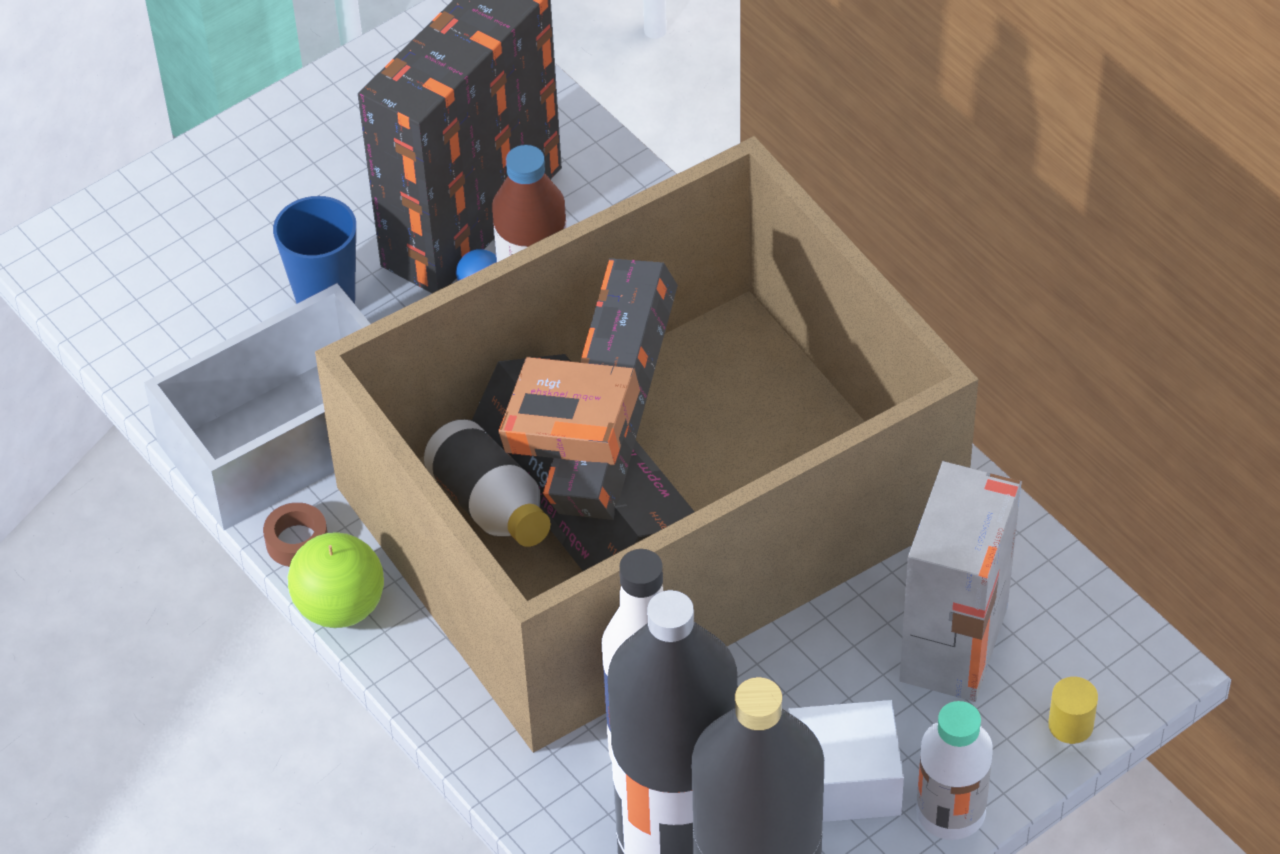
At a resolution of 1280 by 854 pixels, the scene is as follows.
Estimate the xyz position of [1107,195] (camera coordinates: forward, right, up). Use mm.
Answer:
(2887, 416, 206)

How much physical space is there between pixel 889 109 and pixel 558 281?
0.69 metres

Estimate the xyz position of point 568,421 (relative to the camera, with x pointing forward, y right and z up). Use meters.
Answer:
(2.431, -0.054, 0.004)

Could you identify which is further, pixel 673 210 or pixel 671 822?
pixel 673 210

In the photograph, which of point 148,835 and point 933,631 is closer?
point 933,631

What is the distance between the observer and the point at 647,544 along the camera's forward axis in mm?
2333

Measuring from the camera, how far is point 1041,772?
240.5 cm

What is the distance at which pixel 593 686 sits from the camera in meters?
2.41

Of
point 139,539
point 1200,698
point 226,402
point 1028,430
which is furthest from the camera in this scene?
point 139,539

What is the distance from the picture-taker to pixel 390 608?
2.51 meters

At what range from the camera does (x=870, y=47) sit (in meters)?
3.10

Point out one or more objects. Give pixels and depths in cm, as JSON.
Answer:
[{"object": "box", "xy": [959, 580], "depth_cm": 233.2}, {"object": "bin", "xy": [253, 409], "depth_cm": 263.4}]

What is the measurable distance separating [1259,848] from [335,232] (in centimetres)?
122.5

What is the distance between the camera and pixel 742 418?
8.581ft

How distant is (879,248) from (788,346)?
0.65 m

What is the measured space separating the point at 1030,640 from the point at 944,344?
0.24m

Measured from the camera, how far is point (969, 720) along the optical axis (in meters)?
2.29

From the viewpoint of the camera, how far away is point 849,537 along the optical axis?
2473 mm
